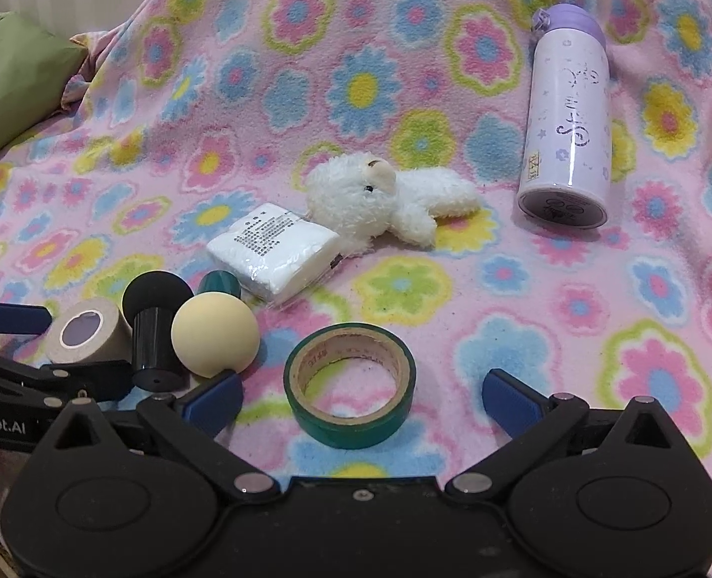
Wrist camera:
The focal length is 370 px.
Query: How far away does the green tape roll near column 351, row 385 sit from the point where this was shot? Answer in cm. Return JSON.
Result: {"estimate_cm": 14.7}
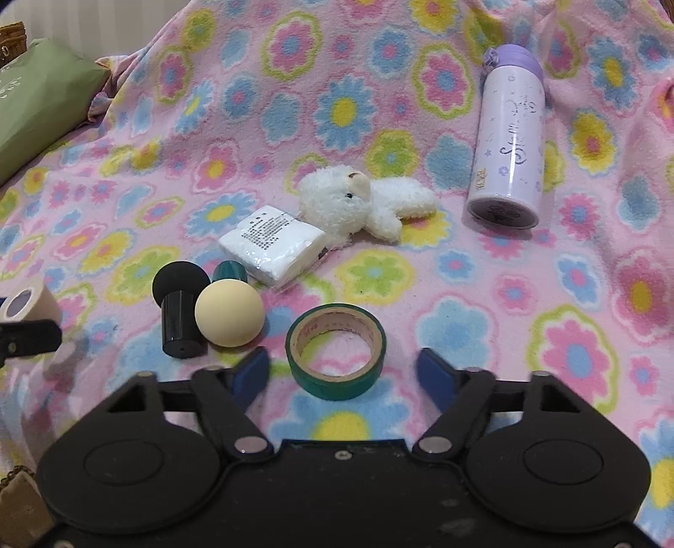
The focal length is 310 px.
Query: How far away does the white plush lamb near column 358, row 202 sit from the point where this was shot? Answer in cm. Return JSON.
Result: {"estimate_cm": 21.4}
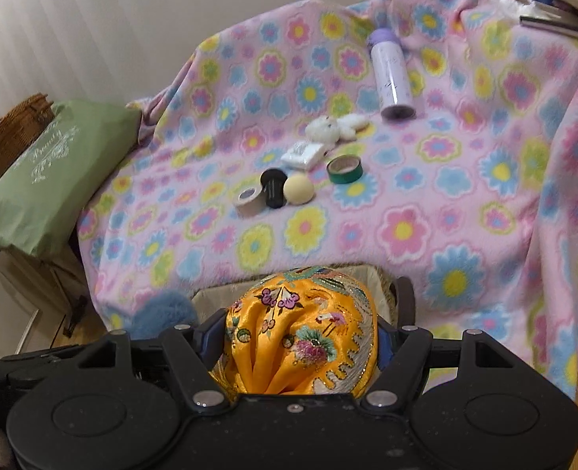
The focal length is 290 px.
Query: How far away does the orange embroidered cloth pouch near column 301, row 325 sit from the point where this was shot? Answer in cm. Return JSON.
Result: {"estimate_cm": 10.7}
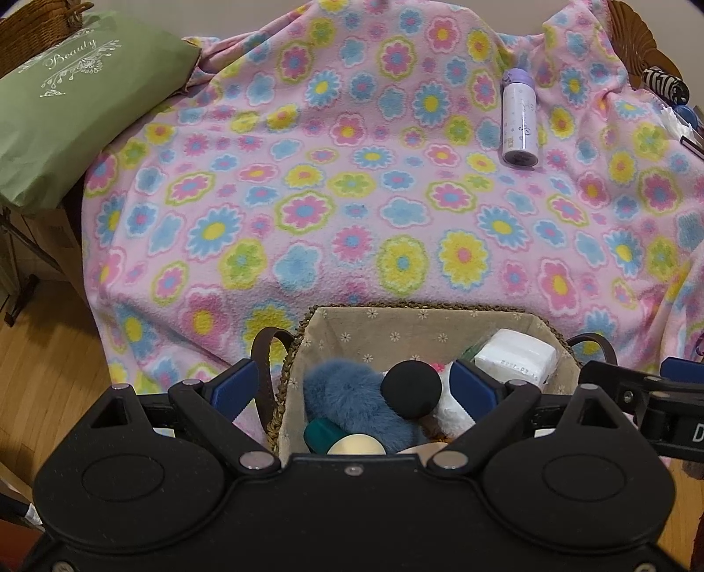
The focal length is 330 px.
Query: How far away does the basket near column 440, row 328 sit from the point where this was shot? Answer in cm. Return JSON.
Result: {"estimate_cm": 29.9}
